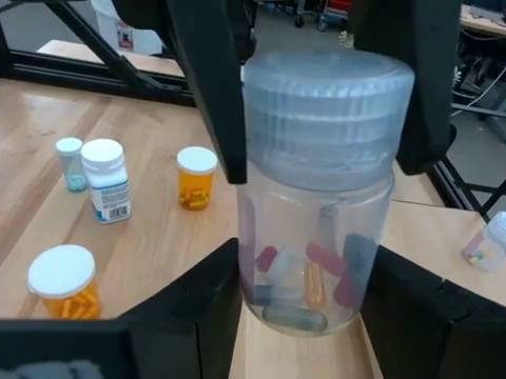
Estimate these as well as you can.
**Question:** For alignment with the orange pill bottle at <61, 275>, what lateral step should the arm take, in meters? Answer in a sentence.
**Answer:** The side-to-side move that centers the gripper on the orange pill bottle at <61, 275> is 0.162 m left.

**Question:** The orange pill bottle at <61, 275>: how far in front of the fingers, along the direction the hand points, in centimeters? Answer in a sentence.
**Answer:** The orange pill bottle at <61, 275> lies ahead of the gripper tips, along the gripper axis, by 11.9 cm.

